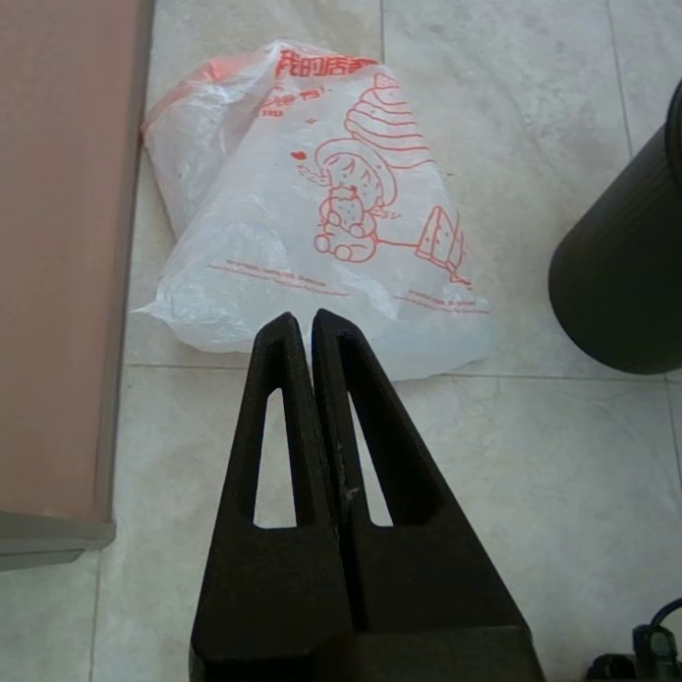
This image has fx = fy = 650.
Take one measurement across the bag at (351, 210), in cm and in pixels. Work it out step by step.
Real size ≈ 31.6 cm
Opposite edges: (166, 205), (459, 213)
Size in the image = √((459 - 166)² + (213 - 205)²) = 293 px
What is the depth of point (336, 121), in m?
0.691
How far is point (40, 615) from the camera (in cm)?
63.1
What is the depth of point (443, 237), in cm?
66.9
